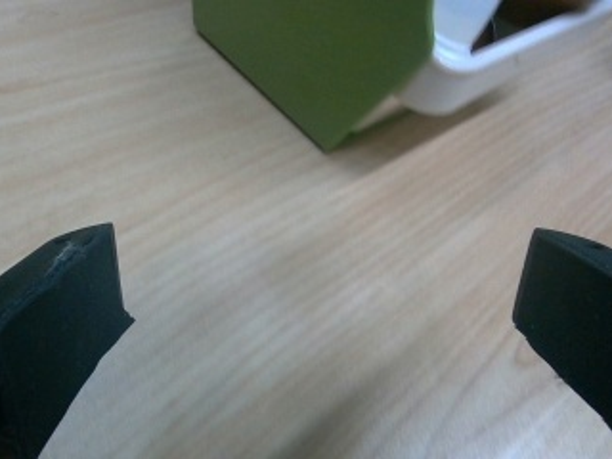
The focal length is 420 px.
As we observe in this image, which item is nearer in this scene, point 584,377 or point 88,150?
point 584,377

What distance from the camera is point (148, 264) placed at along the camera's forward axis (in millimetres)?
144

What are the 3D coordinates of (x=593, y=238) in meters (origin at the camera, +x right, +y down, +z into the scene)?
(0.128, 0.004, 0.193)

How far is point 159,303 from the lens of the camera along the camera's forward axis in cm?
13.6

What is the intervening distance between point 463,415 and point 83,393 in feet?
0.382

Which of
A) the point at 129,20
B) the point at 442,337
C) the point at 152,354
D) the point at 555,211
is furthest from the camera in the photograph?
the point at 129,20

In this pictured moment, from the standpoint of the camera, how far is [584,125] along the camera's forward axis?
0.811 ft

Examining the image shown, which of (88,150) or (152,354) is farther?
(88,150)

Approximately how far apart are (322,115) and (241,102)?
0.048 meters

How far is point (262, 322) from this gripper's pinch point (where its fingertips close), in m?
0.039

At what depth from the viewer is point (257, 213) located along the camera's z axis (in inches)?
6.54

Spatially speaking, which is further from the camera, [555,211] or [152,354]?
[555,211]

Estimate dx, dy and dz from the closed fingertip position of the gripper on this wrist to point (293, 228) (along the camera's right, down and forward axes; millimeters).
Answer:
(-7, -8, 51)

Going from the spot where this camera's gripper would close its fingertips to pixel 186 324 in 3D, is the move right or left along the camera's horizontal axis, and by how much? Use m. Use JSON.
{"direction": "left", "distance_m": 0.042}

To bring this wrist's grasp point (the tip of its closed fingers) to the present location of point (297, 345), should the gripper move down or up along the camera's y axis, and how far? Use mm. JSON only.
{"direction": "down", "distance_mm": 31}

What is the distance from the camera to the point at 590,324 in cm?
7.2

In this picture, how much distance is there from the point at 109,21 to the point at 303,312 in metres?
0.202

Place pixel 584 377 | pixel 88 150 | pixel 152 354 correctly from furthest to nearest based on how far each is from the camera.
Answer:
1. pixel 88 150
2. pixel 152 354
3. pixel 584 377

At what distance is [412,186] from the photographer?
191mm

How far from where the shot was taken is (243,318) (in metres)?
0.139

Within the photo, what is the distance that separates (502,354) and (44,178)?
18.4 cm

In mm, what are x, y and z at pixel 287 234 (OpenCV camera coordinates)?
(-7, 2, 163)

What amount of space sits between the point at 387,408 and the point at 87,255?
0.100 meters

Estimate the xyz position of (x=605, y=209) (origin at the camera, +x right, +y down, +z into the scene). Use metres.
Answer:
(0.142, -0.010, 0.206)

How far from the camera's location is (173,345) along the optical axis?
129 millimetres

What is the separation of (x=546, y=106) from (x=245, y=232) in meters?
0.202

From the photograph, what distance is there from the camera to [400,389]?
0.135m
